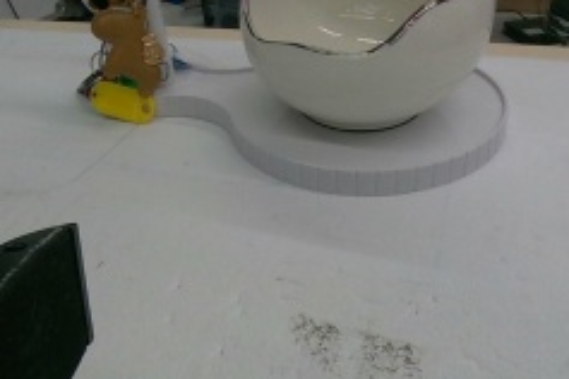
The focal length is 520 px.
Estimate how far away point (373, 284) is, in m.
0.22
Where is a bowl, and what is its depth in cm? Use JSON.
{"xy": [370, 27], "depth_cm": 32.5}
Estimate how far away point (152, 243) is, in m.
0.25
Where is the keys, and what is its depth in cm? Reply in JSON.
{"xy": [121, 63], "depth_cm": 33.1}
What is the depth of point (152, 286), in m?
0.23
